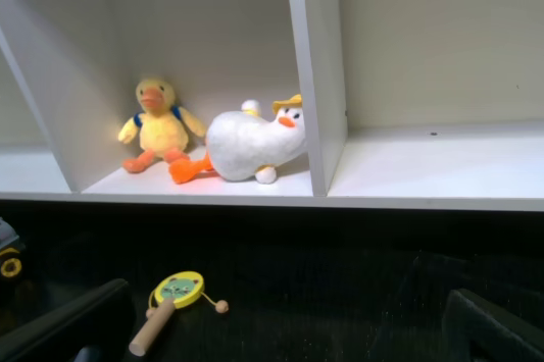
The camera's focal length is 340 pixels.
Q1. Imagine showing someone this image flipped left-to-right; which object would they see farther left, the white plush goose at (x=255, y=144) or the yellow plush duck at (x=153, y=125)?
A1. the white plush goose

Q2. Camera's view: is leftward or rightward the way to push the yellow plush duck at (x=153, y=125) so it ends up touching the white plush goose at (x=255, y=144)?
A2. rightward

